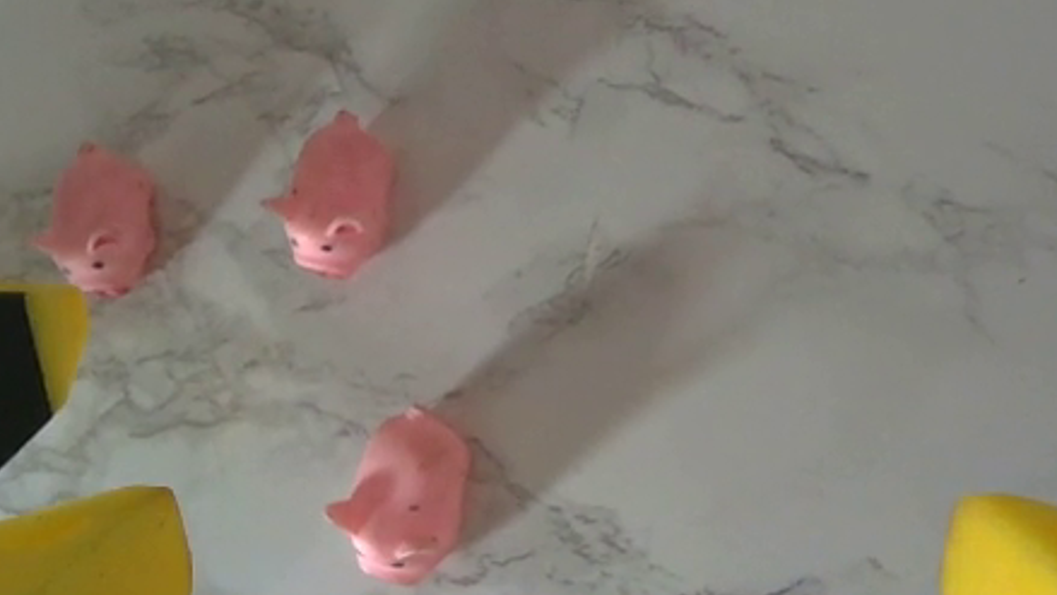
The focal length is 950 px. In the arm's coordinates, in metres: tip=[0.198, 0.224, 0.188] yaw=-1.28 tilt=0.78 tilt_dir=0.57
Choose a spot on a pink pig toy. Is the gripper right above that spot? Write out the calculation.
Pink pig toy: pixel (400, 516)
Going straight down, the gripper lands at: (740, 507)
Gap right in the picture ≈ -0.087 m
Gap up in the picture ≈ -0.002 m
Picture right, in the arm's axes = (cos(yaw), sin(yaw)) = (cos(-1.28), sin(-1.28)) = (0.287, -0.958)
Picture up, in the arm's axes = (-sin(yaw), cos(yaw)) = (0.958, 0.287)
Move = gap right × picture right + gap up × picture up = -0.087 × (0.287, -0.958) + (-0.002) × (0.958, 0.287) = (-0.027, 0.083) m
Goal = tip + move = (0.198, 0.224) + (-0.027, 0.083) = (0.171, 0.307) m
Distance to move = √((-0.027)² + 0.083²) = 0.087 m
Lined up (within 0.02 m)? 0.087 ≥ 0.02, so no
